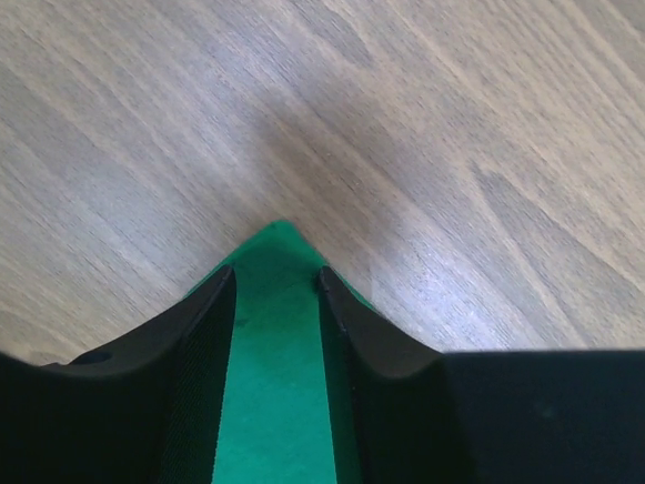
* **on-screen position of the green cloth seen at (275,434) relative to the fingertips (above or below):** Below.
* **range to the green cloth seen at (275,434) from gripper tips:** 0.068 m.
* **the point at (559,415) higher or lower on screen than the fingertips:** Lower.
